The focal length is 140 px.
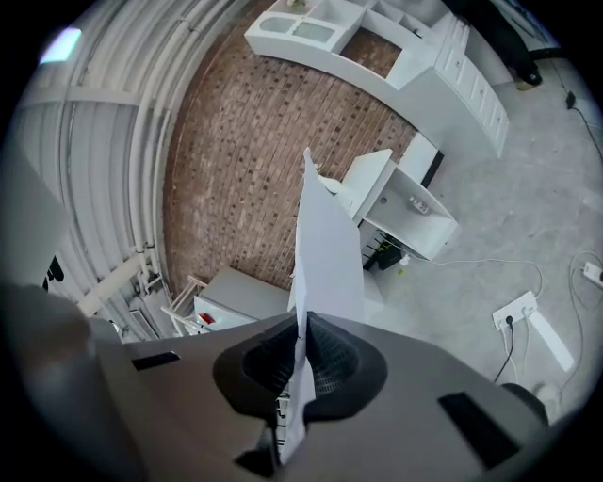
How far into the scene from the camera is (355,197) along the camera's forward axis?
2.539 ft

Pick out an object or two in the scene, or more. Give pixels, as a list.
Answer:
- paper (325,246)

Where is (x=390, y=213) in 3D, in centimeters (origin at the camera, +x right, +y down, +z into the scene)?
(72.9, -25.9, 109.0)

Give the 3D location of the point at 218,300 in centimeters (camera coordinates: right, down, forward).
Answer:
(-84.5, 56.3, 124.9)

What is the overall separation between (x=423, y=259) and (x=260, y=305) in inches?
62.28

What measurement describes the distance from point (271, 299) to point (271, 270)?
35.1cm

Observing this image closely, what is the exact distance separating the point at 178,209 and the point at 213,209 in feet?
1.884

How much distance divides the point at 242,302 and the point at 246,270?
0.490 m

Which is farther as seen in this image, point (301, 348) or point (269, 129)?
point (269, 129)

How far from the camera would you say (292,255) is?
1.591 metres

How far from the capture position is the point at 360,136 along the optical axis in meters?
1.019

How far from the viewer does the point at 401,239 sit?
82.5 cm

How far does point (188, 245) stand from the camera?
1.673 metres

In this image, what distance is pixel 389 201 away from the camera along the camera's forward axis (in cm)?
104.9

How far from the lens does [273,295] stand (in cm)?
163.1

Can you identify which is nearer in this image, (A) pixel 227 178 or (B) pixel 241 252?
(A) pixel 227 178

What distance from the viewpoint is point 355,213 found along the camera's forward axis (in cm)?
71.1

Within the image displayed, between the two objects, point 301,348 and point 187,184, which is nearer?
point 301,348
